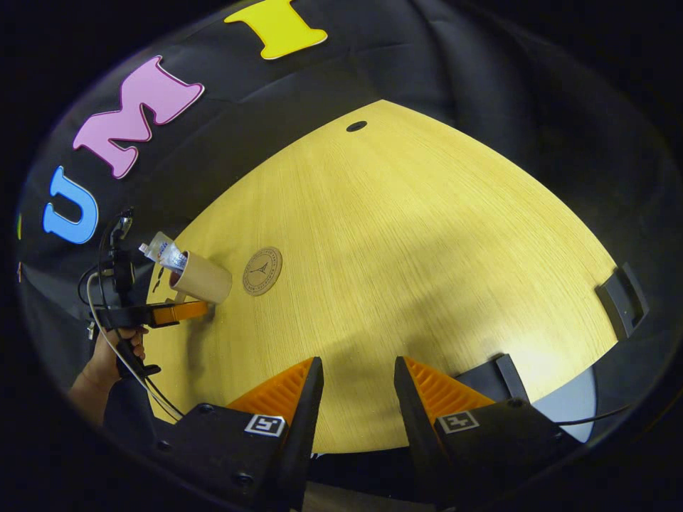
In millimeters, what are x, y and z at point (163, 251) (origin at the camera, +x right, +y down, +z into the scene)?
(-292, -11, 294)

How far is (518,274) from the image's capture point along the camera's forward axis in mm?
178

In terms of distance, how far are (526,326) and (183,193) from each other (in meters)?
0.85

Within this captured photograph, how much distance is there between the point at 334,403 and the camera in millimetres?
198

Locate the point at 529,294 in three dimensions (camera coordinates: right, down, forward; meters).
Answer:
(0.181, 0.040, 0.163)

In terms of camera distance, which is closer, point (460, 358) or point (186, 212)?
point (460, 358)

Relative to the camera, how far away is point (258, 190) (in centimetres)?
51.9

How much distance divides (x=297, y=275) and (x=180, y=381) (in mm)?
424

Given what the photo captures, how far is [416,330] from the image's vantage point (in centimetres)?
20.4

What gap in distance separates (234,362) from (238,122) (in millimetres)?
612

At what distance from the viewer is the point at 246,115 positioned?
44.7cm

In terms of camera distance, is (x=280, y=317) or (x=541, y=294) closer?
(x=541, y=294)

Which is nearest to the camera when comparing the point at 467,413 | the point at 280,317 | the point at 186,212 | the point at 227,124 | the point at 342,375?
the point at 467,413

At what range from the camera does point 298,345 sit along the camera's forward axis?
25.6cm

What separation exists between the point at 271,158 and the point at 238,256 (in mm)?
374

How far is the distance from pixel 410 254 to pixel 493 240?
97 mm

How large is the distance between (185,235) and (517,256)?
881 mm

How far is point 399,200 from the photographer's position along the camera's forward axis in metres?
0.30

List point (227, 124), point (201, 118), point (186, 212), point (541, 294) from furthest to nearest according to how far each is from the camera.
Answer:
1. point (186, 212)
2. point (227, 124)
3. point (201, 118)
4. point (541, 294)

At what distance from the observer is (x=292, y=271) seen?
324mm

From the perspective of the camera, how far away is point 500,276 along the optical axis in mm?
187

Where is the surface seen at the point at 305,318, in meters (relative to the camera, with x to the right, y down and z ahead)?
(-0.045, 0.087, 0.272)

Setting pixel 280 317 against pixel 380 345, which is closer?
pixel 380 345
